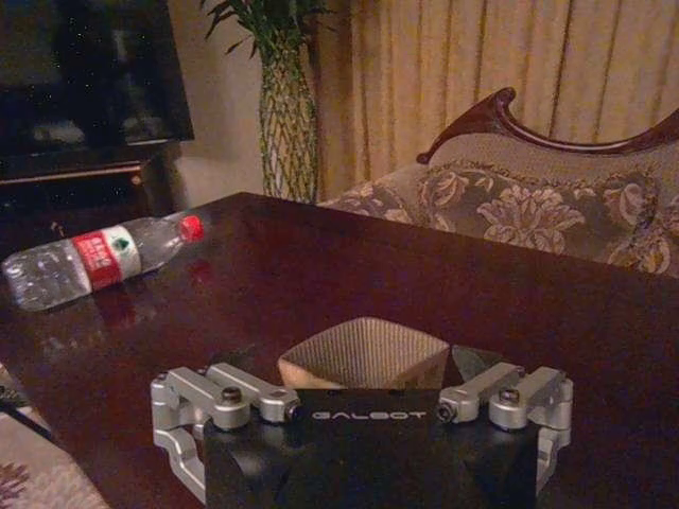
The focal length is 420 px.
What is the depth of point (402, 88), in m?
2.322
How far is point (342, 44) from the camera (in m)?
2.416
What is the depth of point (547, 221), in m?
1.299
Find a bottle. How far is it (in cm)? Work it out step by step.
Position in the image: (50, 275)
Edges: (97, 230), (112, 283)
Size in the image = sqrt((112 - 97)^2 + (283 - 230)^2) = 55 px
Actual size ≈ 6.0 cm
Depth = focal length * actual size / size in the image = 420 * 6.0 / 55 = 45.8 cm
